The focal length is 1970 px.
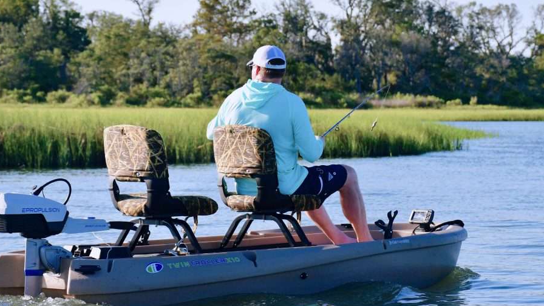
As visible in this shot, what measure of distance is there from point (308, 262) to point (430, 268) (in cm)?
168

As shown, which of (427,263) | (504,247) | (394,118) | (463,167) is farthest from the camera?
(394,118)

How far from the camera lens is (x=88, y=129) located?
107ft

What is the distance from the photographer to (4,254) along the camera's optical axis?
39.8 feet

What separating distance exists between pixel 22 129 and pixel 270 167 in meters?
19.8

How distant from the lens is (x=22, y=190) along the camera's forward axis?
24.7 m

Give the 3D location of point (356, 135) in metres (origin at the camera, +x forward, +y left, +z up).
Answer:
(38.34, -1.65, 0.35)

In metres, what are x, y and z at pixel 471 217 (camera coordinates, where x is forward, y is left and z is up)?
(21.78, -2.21, -0.72)

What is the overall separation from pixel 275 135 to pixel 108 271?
1.50m

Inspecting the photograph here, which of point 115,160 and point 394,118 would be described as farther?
point 394,118

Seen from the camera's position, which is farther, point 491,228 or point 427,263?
point 491,228

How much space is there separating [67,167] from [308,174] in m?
18.9

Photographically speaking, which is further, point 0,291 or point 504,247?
point 504,247

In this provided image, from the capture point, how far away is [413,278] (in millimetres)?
13970

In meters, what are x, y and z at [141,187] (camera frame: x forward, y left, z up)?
(27.90, 1.84, -0.49)

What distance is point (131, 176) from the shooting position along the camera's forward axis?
39.7ft

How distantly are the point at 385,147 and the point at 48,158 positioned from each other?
395 inches

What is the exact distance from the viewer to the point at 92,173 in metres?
30.1

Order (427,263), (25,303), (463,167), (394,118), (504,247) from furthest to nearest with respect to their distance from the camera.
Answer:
(394,118)
(463,167)
(504,247)
(427,263)
(25,303)

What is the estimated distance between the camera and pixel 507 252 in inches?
682

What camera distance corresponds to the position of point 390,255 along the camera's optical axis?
527 inches

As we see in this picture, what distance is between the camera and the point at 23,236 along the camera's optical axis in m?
11.5

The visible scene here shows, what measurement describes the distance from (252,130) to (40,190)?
1420 millimetres
